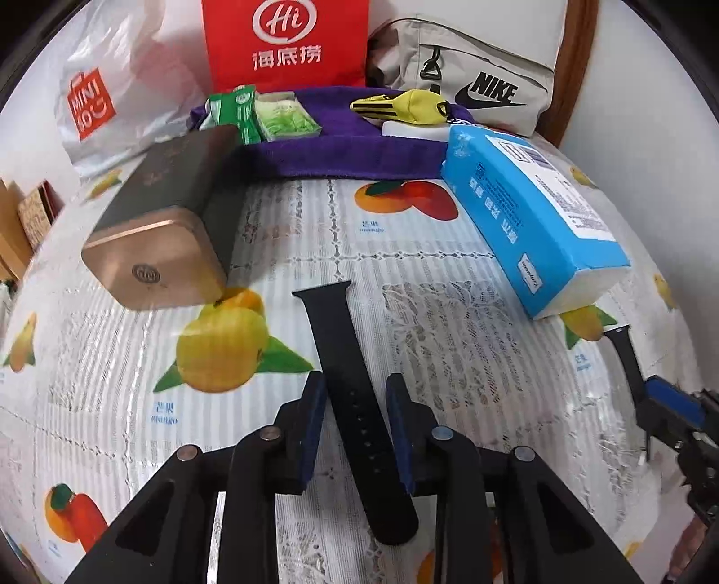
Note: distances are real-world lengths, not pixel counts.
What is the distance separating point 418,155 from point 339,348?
0.175 metres

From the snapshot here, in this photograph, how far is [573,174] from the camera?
0.308 meters

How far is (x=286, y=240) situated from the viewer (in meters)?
0.173

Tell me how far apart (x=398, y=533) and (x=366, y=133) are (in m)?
0.337

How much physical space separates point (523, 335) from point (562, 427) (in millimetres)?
62

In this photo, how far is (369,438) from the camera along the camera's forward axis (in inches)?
4.44

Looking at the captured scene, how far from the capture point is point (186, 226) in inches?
3.95

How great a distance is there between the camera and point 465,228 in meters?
0.191

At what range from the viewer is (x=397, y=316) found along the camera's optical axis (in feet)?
0.483

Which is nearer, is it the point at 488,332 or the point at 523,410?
the point at 523,410

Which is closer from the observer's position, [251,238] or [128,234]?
[128,234]

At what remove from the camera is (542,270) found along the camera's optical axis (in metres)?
0.129

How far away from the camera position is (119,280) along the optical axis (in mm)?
112

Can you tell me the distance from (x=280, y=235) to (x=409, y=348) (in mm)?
111

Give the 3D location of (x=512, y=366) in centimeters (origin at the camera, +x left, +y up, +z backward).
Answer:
(-8.7, -3.0, -13.4)

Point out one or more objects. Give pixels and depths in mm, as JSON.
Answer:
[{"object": "black holed watch strap", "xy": [333, 333], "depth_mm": 140}, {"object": "purple towel", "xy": [360, 148], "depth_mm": 191}, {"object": "yellow pouch", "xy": [414, 106], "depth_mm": 195}]

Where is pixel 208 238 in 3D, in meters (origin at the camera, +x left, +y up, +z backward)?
(0.071, 0.036, -0.117)
